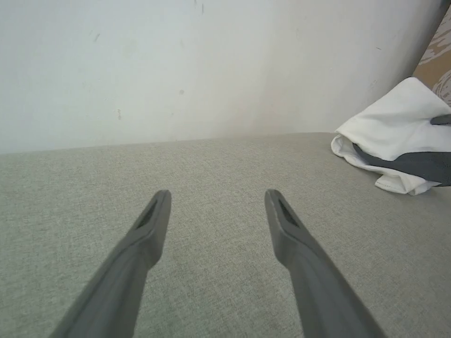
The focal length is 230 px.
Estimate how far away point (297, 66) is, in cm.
60.5
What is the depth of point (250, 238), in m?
0.191
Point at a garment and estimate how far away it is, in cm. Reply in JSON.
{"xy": [410, 149], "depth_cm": 32.5}
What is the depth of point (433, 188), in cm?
38.0
